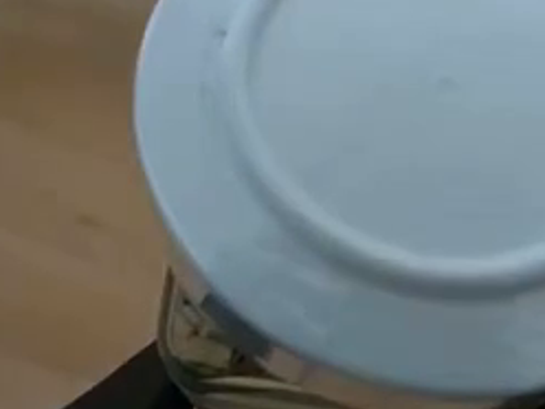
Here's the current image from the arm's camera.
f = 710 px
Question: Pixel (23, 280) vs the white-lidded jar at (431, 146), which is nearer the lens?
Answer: white-lidded jar at (431, 146)

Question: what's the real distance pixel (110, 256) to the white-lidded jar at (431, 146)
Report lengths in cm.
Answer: 23.9

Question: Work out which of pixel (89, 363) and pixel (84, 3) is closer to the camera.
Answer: pixel (89, 363)

